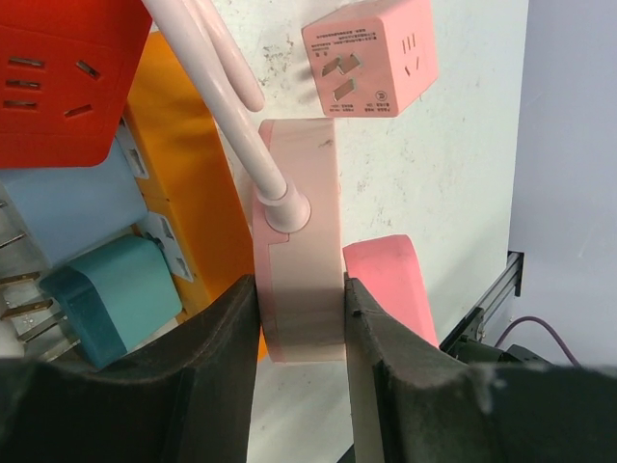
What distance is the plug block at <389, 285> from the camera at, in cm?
18 cm

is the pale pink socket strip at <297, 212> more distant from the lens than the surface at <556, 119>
No

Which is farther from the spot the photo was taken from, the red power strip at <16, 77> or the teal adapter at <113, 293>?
The teal adapter

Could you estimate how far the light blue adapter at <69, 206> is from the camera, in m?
0.15 m

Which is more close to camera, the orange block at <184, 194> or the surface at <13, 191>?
The surface at <13, 191>

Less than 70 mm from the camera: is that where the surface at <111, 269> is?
No

